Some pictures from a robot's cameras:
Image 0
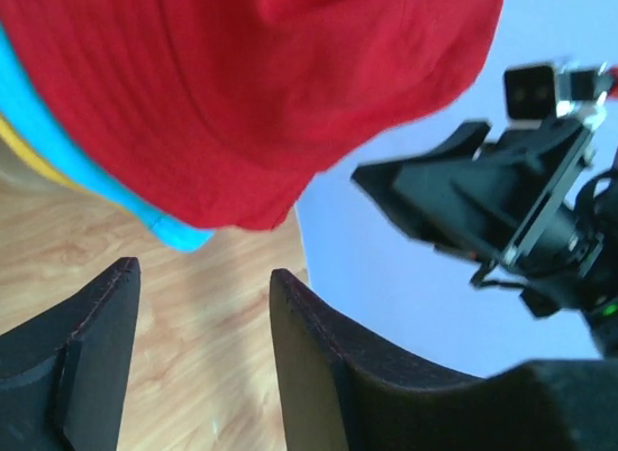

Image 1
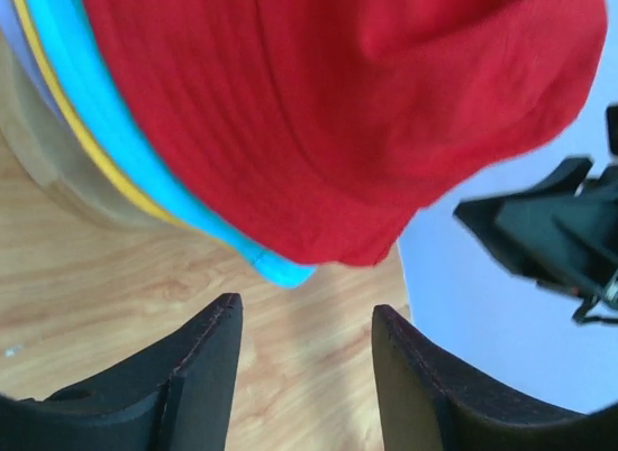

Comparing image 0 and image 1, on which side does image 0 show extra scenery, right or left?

Right

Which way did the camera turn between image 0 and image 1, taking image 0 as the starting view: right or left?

Left

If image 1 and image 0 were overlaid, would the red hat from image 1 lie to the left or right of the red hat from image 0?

Right

